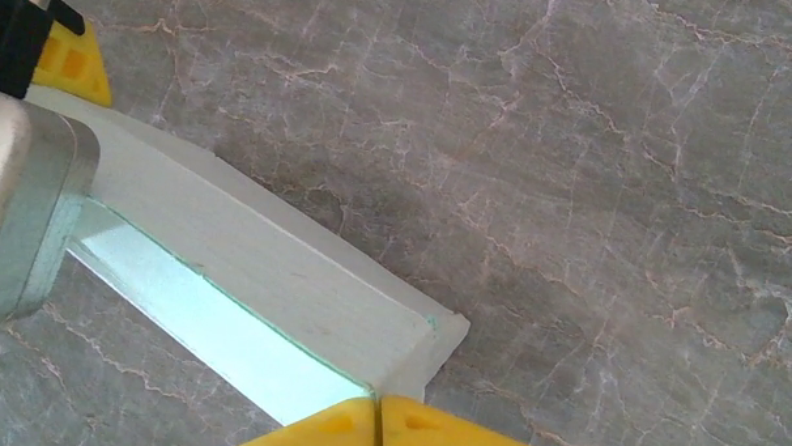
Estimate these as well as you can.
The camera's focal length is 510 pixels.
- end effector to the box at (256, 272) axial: 1.1 inches
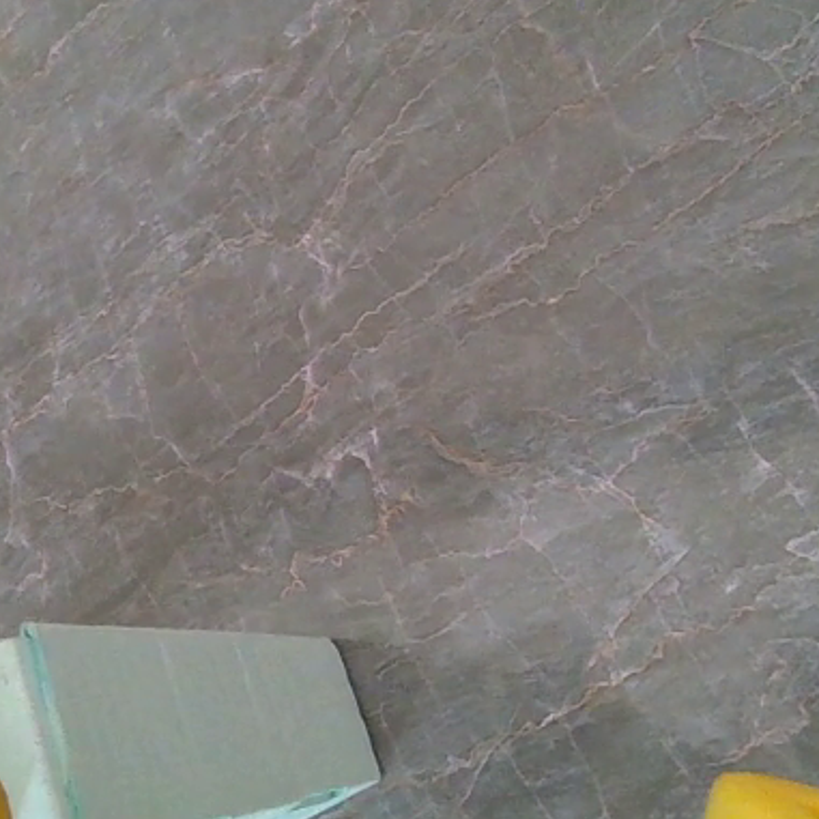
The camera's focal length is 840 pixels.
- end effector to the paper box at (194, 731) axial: 2.3 inches
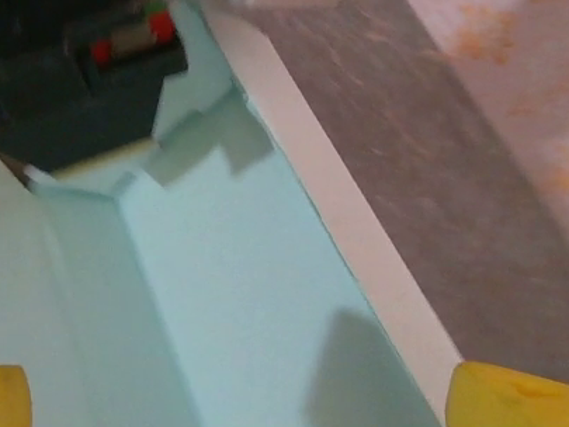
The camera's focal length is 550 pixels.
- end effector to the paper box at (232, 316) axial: 3.9 inches
